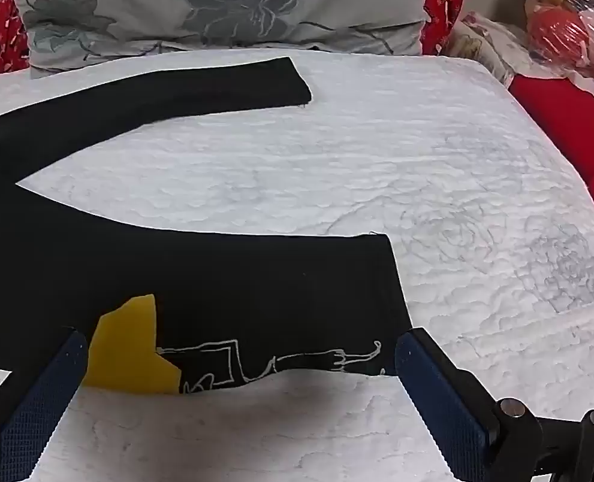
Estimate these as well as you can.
distance from camera to pixel (487,169): 32.7 centimetres.
d(pixel (145,214), pixel (240,124)): 13.3 centimetres.
pixel (236,457) depth estimate: 17.0 centimetres.
larger camera distance pixel (545,321) or pixel (182,72): Pixel (182,72).
closer to viewer pixel (145,214) vs pixel (240,124): Pixel (145,214).
depth at pixel (462,19): 73.9 centimetres.
distance pixel (545,321) to pixel (182,72): 42.0 centimetres.
